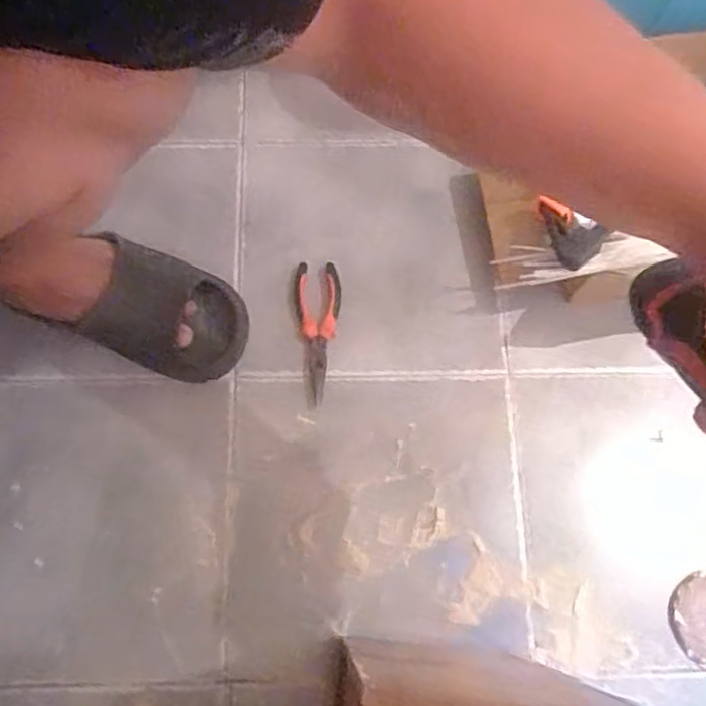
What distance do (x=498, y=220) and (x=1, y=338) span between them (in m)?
0.56

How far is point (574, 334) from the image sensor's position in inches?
30.11

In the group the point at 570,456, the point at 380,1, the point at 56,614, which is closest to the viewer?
the point at 380,1

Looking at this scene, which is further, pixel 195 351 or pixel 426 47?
pixel 195 351

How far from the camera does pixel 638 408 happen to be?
2.449 ft

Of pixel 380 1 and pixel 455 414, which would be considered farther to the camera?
pixel 455 414

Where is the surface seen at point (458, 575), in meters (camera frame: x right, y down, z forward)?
(0.105, 0.224, 0.690)

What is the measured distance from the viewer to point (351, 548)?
0.69m

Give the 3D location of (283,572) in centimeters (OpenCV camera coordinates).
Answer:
(-7.1, 22.1, 68.4)

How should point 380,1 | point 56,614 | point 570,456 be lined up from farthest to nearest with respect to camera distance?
point 570,456
point 56,614
point 380,1

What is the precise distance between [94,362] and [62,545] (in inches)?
7.60

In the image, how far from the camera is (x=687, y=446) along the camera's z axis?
73.0 cm

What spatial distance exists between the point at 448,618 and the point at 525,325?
1.057 ft

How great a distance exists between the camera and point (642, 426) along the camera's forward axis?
2.432 feet

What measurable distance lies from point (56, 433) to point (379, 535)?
0.36 m

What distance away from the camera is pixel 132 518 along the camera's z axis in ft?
2.29

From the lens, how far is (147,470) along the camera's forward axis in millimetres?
713

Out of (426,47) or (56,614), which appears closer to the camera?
(426,47)

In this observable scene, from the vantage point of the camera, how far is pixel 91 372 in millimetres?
739

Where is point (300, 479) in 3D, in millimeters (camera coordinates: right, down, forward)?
(-55, 131, 709)

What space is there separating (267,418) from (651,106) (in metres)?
0.52

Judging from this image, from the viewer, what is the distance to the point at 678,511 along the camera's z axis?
71.9 centimetres

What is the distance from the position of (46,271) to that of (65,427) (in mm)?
173
